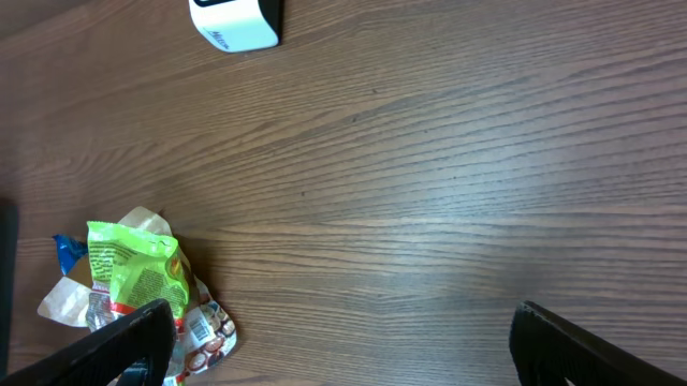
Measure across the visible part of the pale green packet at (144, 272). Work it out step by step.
True size: about 10.1 cm
Edges: (90, 264), (185, 278)
Apparent size = sqrt((185 - 90)^2 + (278 - 264)^2) = 96 px
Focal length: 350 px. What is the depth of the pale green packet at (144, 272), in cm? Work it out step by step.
Distance from the camera = focal length * true size / apparent size = 350 * 10.1 / 96 = 36.8 cm
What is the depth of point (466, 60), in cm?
32.9
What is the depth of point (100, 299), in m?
0.35
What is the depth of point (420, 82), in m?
0.34
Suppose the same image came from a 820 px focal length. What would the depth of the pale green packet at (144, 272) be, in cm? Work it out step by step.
Distance from the camera = focal length * true size / apparent size = 820 * 10.1 / 96 = 86.3 cm
